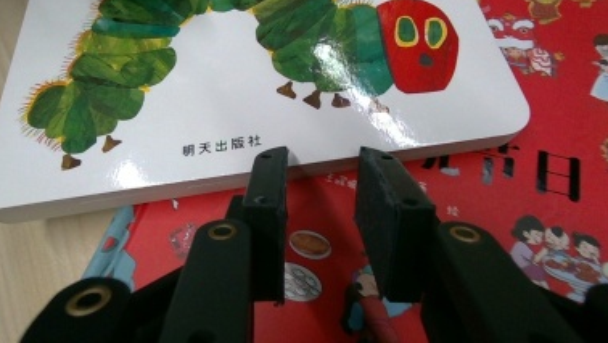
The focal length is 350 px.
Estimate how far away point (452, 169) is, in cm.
11.2
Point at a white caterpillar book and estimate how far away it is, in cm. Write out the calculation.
Pixel: (208, 60)
Endpoints: (3, 93), (486, 24)
Apparent span = √((486 - 3)² + (93 - 24)²) = 488 px
Real span ≈ 15.6 cm
Depth = focal length · real span / apparent span = 350 · 15.6 / 488 = 11.2 cm
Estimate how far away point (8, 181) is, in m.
0.10
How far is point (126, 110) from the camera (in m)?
0.10
